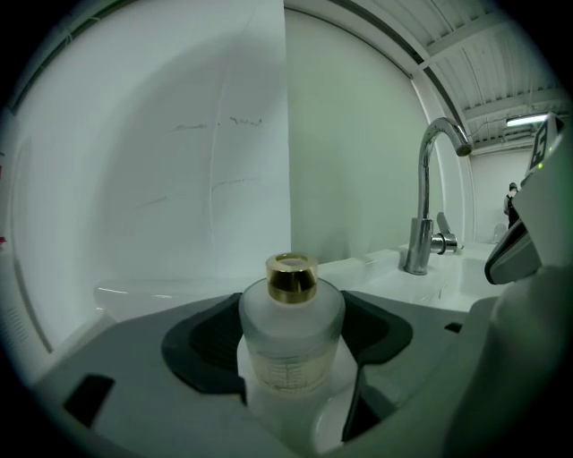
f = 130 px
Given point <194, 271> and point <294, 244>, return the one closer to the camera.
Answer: point <194, 271>
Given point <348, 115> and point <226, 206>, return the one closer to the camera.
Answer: point <226, 206>
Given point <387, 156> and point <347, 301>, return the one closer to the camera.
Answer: point <347, 301>
